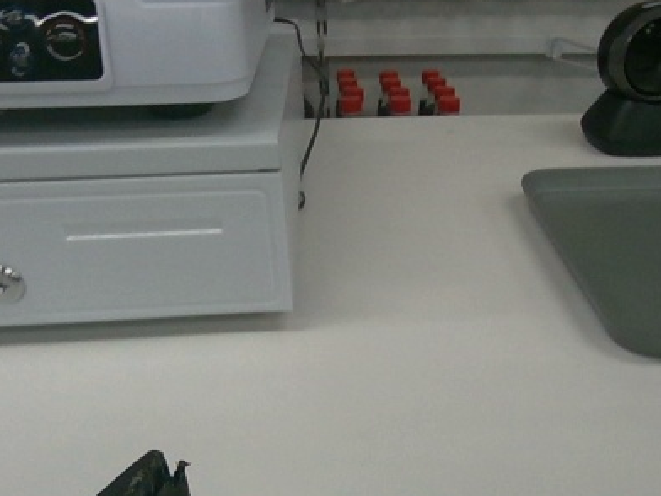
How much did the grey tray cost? The photo can't tell me what the tray cost.
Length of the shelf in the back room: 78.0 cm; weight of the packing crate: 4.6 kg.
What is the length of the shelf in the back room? The shelf in the back room is 78.0 cm long.
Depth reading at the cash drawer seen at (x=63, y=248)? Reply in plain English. The camera sees the cash drawer seen at (x=63, y=248) at a depth of 36.2 centimeters.
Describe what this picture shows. A pale counter holds a light grey cash drawer with a white device on top, a dark grey tray and a round black device on a stand, with rows of red-capped items visible behind the counter.
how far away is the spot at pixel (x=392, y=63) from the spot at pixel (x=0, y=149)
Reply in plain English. Measured point to point, the spot at pixel (x=0, y=149) and the spot at pixel (x=392, y=63) are 95.8 centimeters apart.
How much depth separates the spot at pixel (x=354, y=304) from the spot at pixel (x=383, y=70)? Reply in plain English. The depth of the spot at pixel (x=383, y=70) exceeds that of the spot at pixel (x=354, y=304) by 81.0 centimeters.
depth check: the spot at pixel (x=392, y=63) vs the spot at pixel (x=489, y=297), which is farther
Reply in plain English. In this photo, of the spot at pixel (x=392, y=63) and the spot at pixel (x=489, y=297), the more distant one is the spot at pixel (x=392, y=63).
